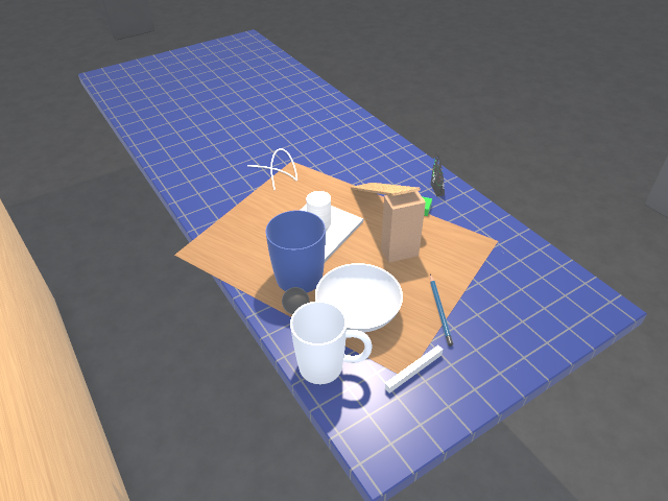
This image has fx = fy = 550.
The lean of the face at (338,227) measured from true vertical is 90 degrees.
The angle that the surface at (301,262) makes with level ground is 88 degrees.
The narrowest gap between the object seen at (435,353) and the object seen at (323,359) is 0.04 m.
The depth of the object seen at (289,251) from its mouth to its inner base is 0.10 m.
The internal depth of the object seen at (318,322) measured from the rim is 0.10 m.
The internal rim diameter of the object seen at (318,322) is 0.07 m.
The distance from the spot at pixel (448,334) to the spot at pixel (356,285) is 0.17 m.
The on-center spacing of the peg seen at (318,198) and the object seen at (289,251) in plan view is 0.13 m.
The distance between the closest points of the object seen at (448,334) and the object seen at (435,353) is 0.02 m.
